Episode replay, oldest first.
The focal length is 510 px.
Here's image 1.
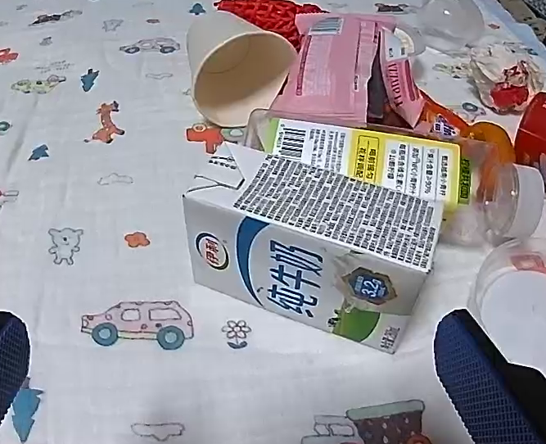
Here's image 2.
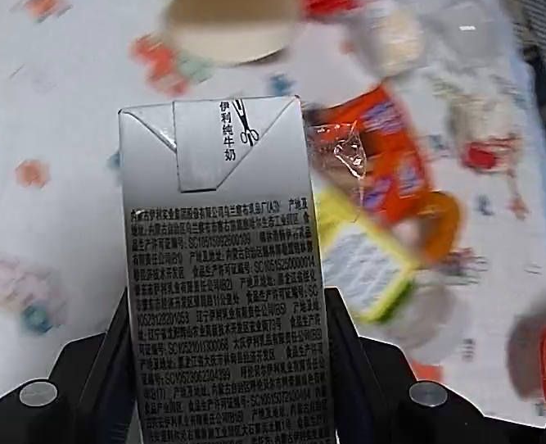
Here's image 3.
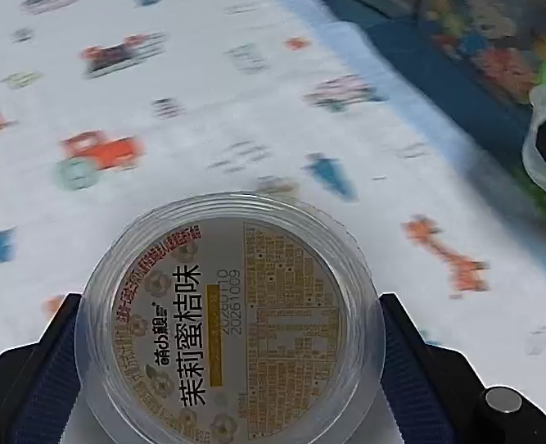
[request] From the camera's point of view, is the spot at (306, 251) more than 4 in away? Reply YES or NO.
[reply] YES
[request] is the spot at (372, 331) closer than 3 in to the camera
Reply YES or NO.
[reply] NO
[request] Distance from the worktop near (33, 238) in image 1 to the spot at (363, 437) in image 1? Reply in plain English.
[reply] 8.1 in
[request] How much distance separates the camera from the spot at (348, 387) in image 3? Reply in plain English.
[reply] Maybe 4.5 in.
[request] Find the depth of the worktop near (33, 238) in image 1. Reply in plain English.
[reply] Its depth is about 10.6 in.
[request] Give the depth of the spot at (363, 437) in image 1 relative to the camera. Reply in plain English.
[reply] I'd estimate 8.0 in.
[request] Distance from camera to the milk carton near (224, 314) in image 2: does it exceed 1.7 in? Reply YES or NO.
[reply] YES
